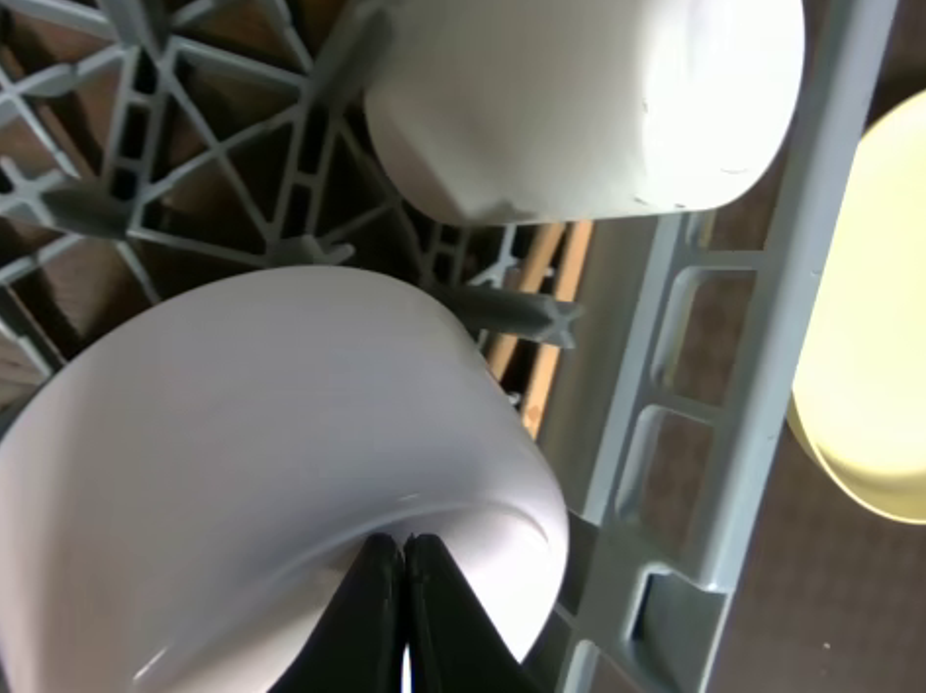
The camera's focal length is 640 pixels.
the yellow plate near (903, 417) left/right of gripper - Right.
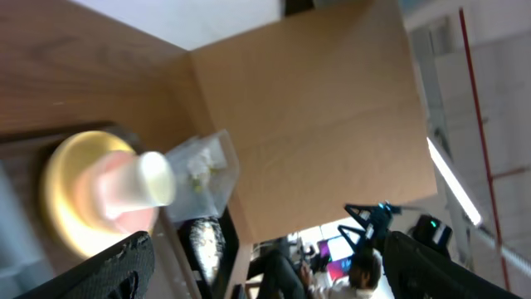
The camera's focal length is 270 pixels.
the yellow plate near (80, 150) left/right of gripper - Left.
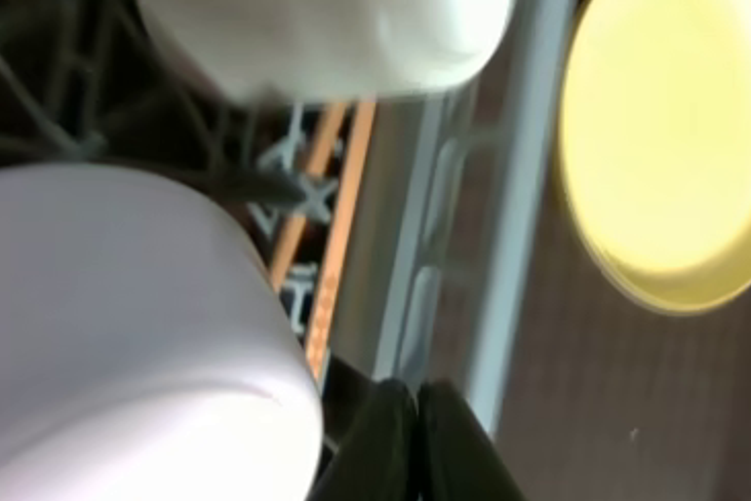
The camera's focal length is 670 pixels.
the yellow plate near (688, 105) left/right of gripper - Right.
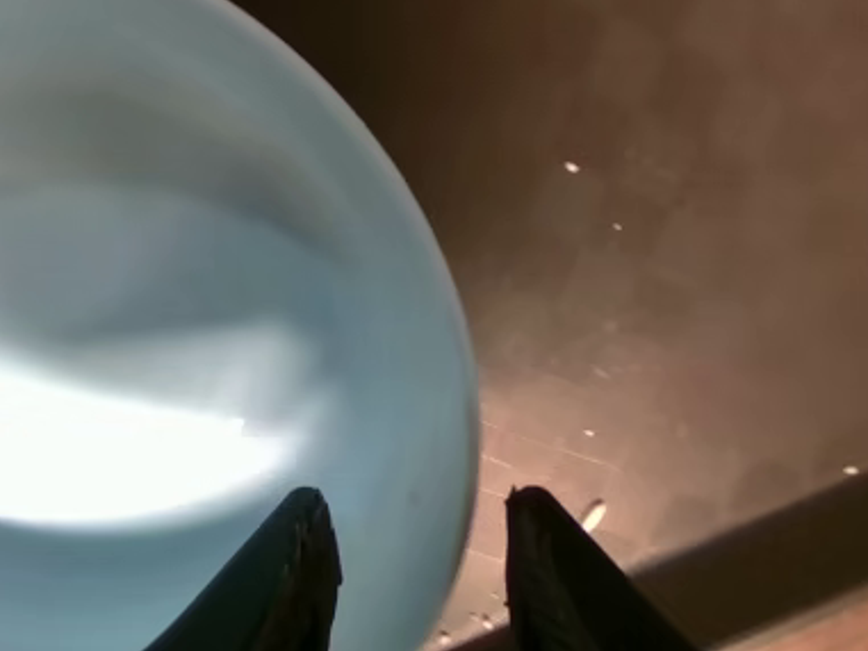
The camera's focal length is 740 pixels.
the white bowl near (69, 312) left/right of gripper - Left.
